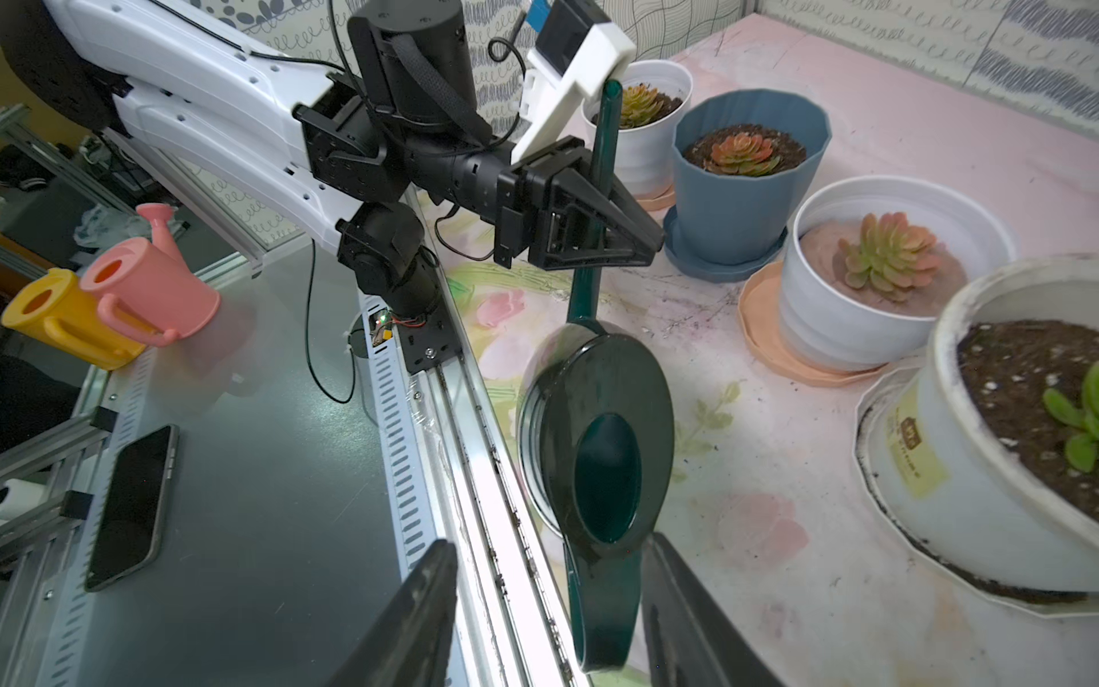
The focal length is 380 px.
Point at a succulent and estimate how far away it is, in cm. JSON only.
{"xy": [890, 261], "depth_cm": 27.6}
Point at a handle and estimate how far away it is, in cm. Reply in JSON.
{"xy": [109, 304], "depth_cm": 50.0}
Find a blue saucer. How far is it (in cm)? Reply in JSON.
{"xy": [688, 263], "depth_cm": 44.7}
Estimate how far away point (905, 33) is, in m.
0.556
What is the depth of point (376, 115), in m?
0.272
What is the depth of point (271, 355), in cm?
55.0
